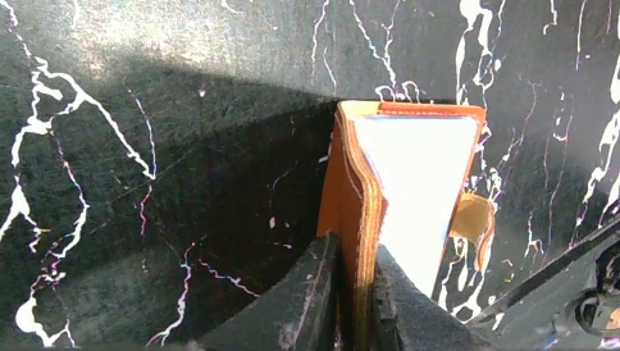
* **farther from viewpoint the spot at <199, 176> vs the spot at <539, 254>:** The spot at <539, 254>
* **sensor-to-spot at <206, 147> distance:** 16.2 centimetres
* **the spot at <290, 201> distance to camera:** 18.8 centimetres
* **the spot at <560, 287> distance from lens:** 36.8 centimetres
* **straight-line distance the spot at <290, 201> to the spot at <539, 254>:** 20.5 centimetres
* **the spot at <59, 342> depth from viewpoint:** 15.6 centimetres
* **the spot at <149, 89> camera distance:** 14.6 centimetres
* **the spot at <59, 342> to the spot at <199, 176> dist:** 5.9 centimetres
